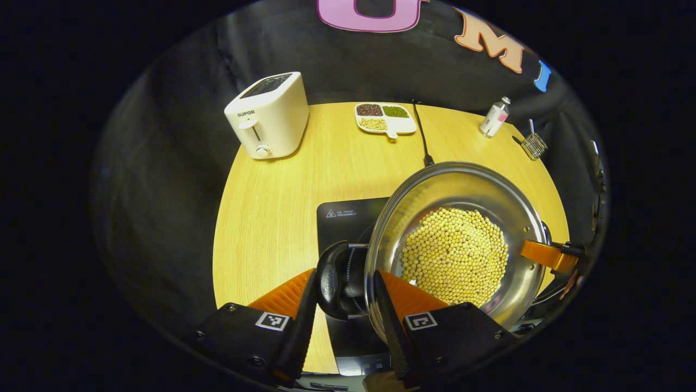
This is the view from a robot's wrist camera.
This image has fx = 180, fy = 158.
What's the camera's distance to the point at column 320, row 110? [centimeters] 45.4
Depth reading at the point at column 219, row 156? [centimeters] 36.8
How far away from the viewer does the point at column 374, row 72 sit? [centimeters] 37.0
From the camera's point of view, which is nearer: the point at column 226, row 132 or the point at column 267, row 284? point at column 267, row 284
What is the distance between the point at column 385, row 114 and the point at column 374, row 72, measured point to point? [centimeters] 15.7
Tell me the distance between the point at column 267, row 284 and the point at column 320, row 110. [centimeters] 50.8
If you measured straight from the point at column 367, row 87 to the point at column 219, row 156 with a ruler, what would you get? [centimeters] 48.7
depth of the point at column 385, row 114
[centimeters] 41.8
